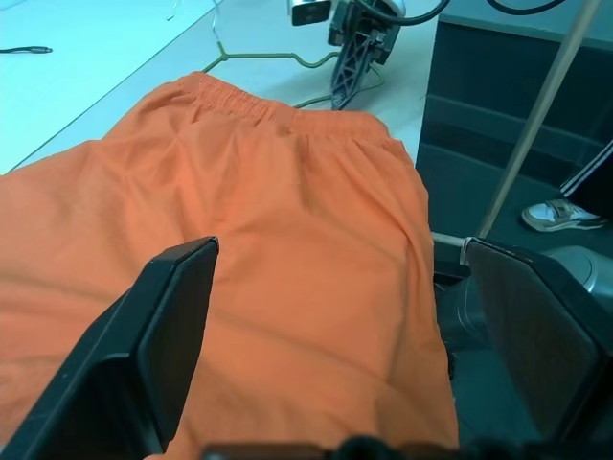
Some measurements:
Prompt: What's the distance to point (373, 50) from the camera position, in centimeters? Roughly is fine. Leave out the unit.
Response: 37

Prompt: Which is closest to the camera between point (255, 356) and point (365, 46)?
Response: point (255, 356)

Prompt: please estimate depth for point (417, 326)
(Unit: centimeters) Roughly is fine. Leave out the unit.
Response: 25

